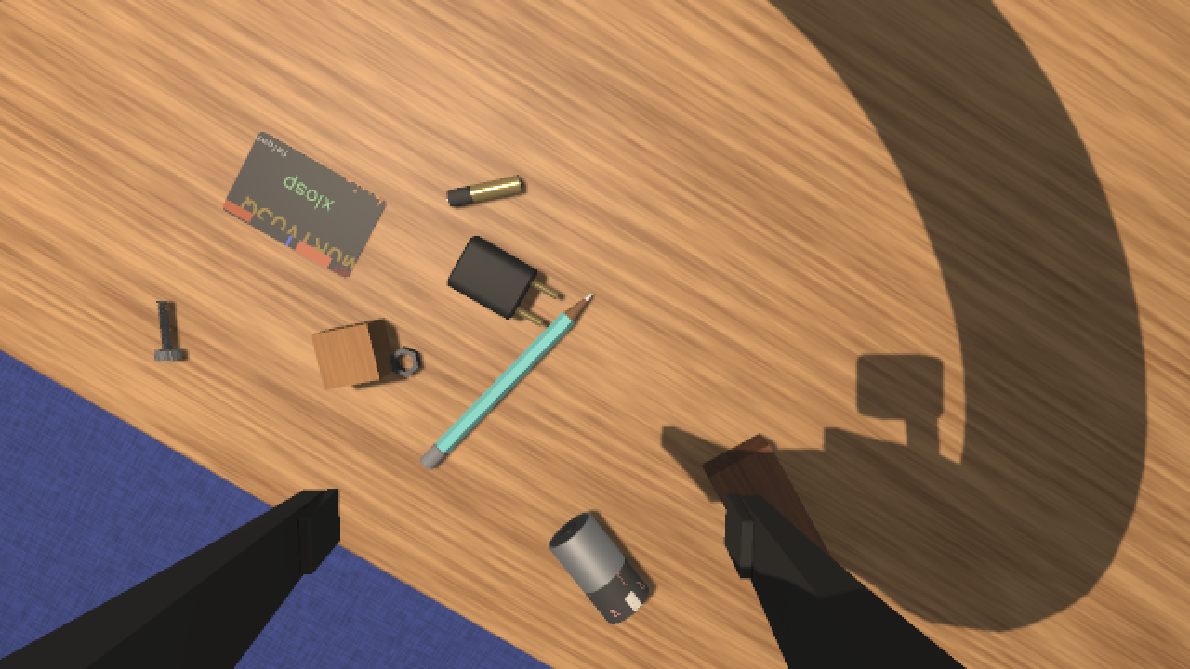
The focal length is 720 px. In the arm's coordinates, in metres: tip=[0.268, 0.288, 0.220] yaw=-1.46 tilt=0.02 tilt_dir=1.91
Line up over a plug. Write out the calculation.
Plug: pixel (495, 279)
Spot straight below the gripper: (578, 334)
Offset right in the image ≈ -0.048 m
Offset up in the image ≈ 0.033 m
Image right, in the arm's axes = (cos(yaw), sin(yaw)) = (cos(-1.46), sin(-1.46)) = (0.111, -0.994)
Image up, in the arm's axes = (-sin(yaw), cos(yaw)) = (0.994, 0.111)
Move = offset right × image right + offset up × image up = -0.048 × (0.111, -0.994) + 0.033 × (0.994, 0.111) = (0.027, 0.051) m
Goal = tip + move = (0.268, 0.288) + (0.027, 0.051) = (0.295, 0.339) m
Length of the move = √(0.027² + 0.051²) = 0.058 m
Lined up already (within 0.02 m)? 0.058 ≥ 0.02, so no
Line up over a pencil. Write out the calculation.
Pencil: pixel (502, 385)
Spot straight below the gripper: (578, 334)
Offset right in the image ≈ -0.046 m
Offset up in the image ≈ -0.031 m
Image right, in the arm's axes = (cos(yaw), sin(yaw)) = (cos(-1.46), sin(-1.46)) = (0.111, -0.994)
Image up, in the arm's axes = (-sin(yaw), cos(yaw)) = (0.994, 0.111)
Move = offset right × image right + offset up × image up = -0.046 × (0.111, -0.994) + (-0.031) × (0.994, 0.111) = (-0.036, 0.042) m
Goal = tip + move = (0.268, 0.288) + (-0.036, 0.042) = (0.232, 0.330) m
Length of the move = √((-0.036)² + 0.042²) = 0.055 m
Lined up already (within 0.02 m)? 0.055 ≥ 0.02, so no
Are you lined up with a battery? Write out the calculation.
Battery: pixel (484, 190)
Spot straight below the gripper: (578, 334)
Offset right in the image ≈ -0.056 m
Offset up in the image ≈ 0.086 m
Image right, in the arm's axes = (cos(yaw), sin(yaw)) = (cos(-1.46), sin(-1.46)) = (0.111, -0.994)
Image up, in the arm's axes = (-sin(yaw), cos(yaw)) = (0.994, 0.111)
Move = offset right × image right + offset up × image up = -0.056 × (0.111, -0.994) + 0.086 × (0.994, 0.111) = (0.079, 0.065) m
Goal = tip + move = (0.268, 0.288) + (0.079, 0.065) = (0.347, 0.353) m
Length of the move = √(0.079² + 0.065²) = 0.102 m
Lined up (within 0.02 m)? 0.102 ≥ 0.02, so no
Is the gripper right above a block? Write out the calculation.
Block: pixel (352, 354)
Spot straight below the gripper: (578, 334)
Offset right in the image ≈ -0.129 m
Offset up in the image ≈ -0.010 m
Image right, in the arm's axes = (cos(yaw), sin(yaw)) = (cos(-1.46), sin(-1.46)) = (0.111, -0.994)
Image up, in the arm's axes = (-sin(yaw), cos(yaw)) = (0.994, 0.111)
Move = offset right × image right + offset up × image up = -0.129 × (0.111, -0.994) + (-0.010) × (0.994, 0.111) = (-0.024, 0.127) m
Goal = tip + move = (0.268, 0.288) + (-0.024, 0.127) = (0.244, 0.415) m
Length of the move = √((-0.024)² + 0.127²) = 0.129 m
Lined up (within 0.02 m)? 0.129 ≥ 0.02, so no
